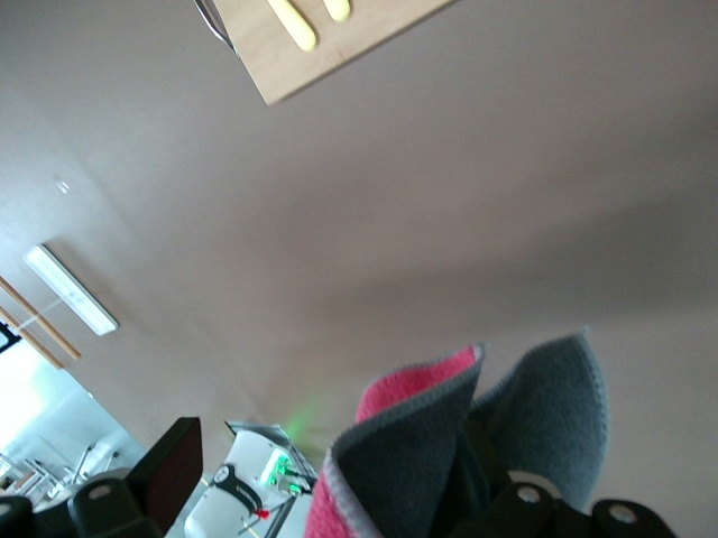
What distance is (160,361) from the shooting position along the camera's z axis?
102.7 centimetres

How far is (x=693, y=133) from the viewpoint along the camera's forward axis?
0.366 m

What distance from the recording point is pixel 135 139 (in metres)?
0.636

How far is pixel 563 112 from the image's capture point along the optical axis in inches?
15.56

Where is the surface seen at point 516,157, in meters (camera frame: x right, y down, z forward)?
(0.156, -0.114, 0.435)

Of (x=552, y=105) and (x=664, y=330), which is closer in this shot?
(x=552, y=105)

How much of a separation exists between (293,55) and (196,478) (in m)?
0.430

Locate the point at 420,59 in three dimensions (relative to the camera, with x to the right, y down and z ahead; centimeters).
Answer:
(5.6, -20.4, 41.8)

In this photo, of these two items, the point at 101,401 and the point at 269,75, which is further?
the point at 101,401

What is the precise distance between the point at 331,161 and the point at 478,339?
1.006 ft

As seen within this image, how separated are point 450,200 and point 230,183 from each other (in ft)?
1.021

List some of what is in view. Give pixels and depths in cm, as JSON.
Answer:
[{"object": "cloth", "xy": [542, 417], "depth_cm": 18.6}, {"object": "board", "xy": [338, 38], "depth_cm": 42.7}]

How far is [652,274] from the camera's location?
1.470ft

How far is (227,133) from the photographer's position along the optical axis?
1.844ft

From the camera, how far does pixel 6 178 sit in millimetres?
837

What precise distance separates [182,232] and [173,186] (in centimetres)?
8.6

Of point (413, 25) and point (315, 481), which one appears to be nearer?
point (413, 25)

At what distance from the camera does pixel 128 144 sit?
25.42 inches
